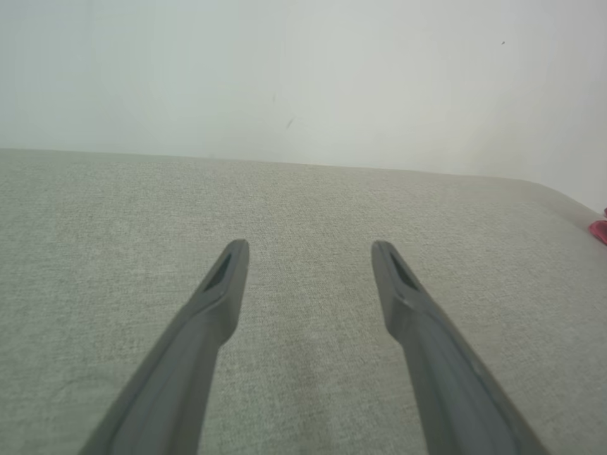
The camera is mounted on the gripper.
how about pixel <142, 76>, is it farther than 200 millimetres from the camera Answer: Yes
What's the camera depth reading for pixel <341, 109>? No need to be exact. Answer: 539 millimetres
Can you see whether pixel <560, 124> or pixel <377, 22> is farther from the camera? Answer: Pixel <560, 124>
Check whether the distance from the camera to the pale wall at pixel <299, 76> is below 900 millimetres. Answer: Yes
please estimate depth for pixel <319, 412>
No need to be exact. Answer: 125 millimetres
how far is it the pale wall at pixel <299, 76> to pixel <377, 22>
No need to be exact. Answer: 147 millimetres
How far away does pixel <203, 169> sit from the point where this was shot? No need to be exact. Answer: 297 millimetres
